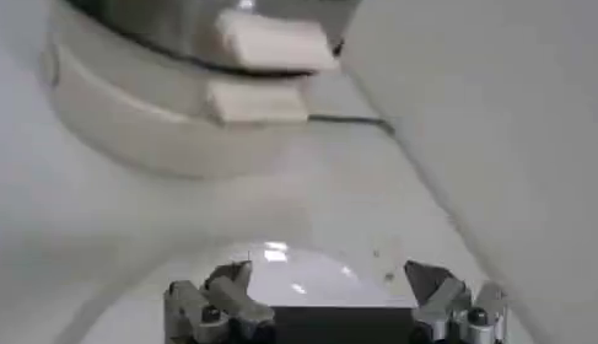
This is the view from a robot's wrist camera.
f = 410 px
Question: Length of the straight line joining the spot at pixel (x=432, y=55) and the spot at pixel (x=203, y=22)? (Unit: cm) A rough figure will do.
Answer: 40 cm

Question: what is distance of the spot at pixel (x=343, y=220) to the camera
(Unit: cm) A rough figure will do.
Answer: 45 cm

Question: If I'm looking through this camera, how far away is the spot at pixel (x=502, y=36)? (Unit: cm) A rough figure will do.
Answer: 50 cm

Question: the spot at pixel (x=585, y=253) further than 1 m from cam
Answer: no

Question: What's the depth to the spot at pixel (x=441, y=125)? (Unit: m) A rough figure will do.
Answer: 0.58 m

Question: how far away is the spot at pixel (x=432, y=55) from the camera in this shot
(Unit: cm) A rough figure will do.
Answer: 60 cm

